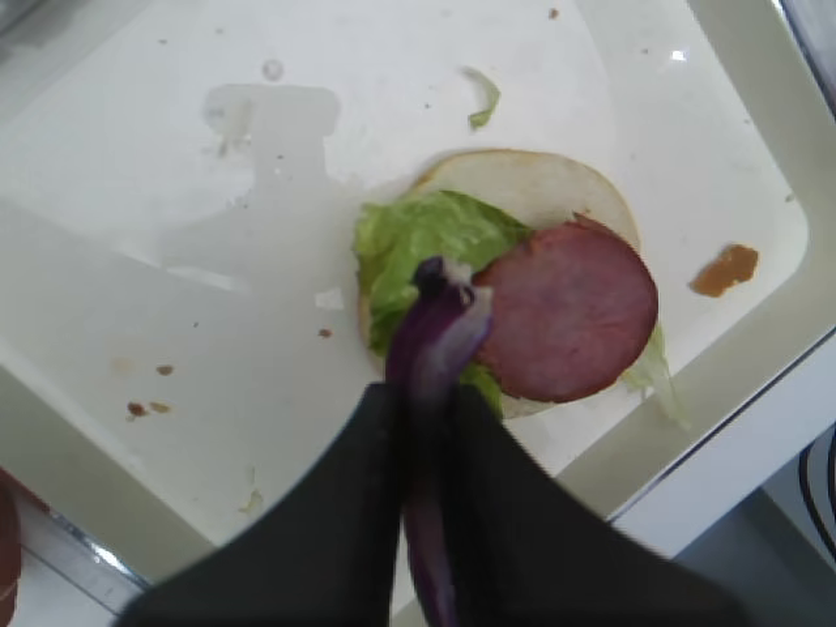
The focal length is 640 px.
A gripper closing on the red-brown slice @ (576, 299) needs an opening of about 6 cm.
Measured point to point, the purple cabbage strip @ (442, 332) and the red-brown slice @ (576, 299) are 9 cm apart.
Depth comparison of the red-brown slice @ (576, 299) and the purple cabbage strip @ (442, 332): the farther is the red-brown slice.
